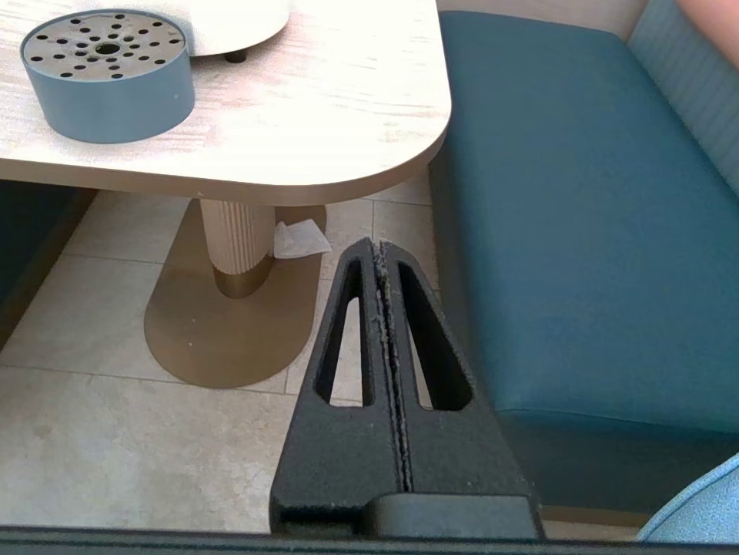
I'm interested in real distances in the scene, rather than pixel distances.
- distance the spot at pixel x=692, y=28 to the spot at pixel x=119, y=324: 136.2 centimeters.
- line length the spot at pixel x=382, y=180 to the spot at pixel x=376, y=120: 7.0 centimeters.
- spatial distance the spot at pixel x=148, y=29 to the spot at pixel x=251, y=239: 66.5 centimeters.
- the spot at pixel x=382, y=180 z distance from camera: 37.9 centimeters.
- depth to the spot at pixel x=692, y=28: 107.2 centimeters.
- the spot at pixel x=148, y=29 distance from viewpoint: 38.4 centimeters.
